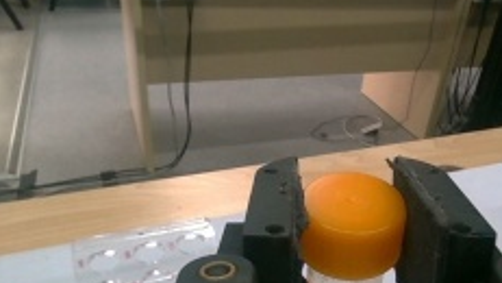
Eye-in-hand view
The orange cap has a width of 2 centimetres.
